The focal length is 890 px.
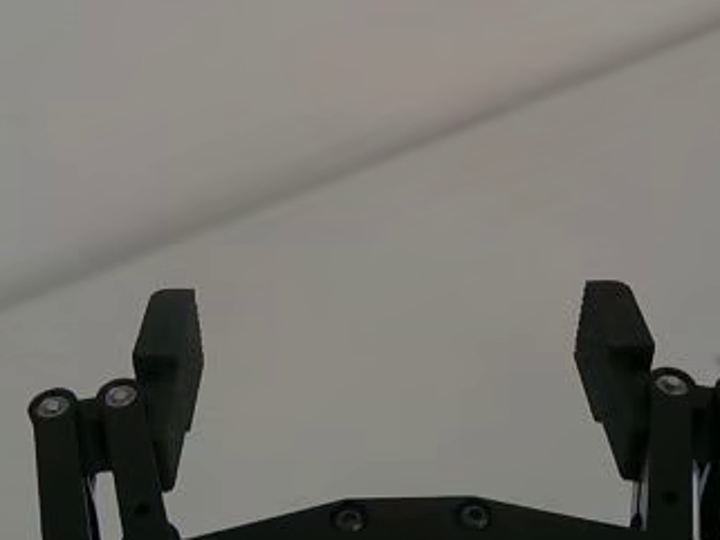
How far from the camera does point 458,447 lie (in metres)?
0.297

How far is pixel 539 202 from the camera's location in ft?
1.278

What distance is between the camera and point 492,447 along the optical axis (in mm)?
298

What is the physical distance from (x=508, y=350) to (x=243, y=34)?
0.161 m

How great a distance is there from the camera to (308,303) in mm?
342

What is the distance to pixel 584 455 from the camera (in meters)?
0.297

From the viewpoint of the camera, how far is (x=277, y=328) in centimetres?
33.4

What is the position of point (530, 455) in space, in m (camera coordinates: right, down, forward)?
(0.056, 0.061, 0.296)

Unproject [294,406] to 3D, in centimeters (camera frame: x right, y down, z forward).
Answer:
(-2.2, 4.6, 30.6)

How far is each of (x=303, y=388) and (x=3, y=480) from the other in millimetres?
109

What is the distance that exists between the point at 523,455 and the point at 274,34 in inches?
7.47

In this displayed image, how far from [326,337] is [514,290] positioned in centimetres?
7.8

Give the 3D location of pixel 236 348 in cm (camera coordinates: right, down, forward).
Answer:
(-4.5, 2.8, 32.7)

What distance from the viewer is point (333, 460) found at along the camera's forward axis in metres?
0.290

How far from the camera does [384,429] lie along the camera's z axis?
0.985ft

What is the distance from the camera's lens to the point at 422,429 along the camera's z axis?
0.987 feet
